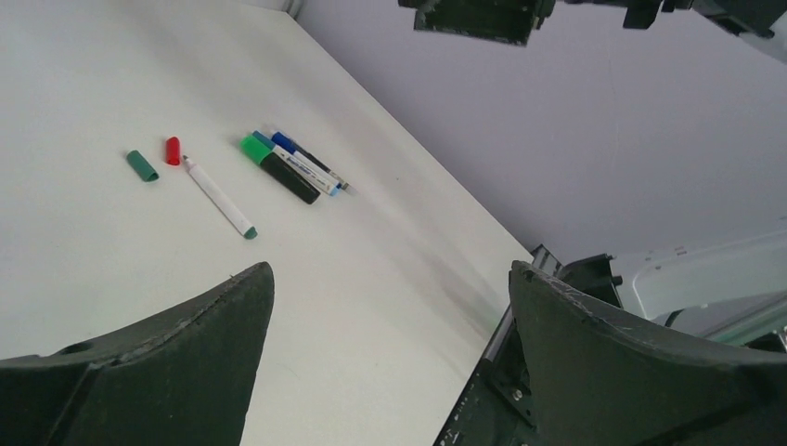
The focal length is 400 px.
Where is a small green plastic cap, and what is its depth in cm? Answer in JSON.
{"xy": [137, 163], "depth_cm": 35.3}
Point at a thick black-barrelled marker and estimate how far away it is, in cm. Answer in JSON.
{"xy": [258, 152], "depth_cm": 45.0}
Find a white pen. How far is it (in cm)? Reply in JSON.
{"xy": [217, 195], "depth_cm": 38.0}
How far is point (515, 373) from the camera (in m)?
0.46
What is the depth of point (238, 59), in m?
0.59
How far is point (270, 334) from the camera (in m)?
0.33
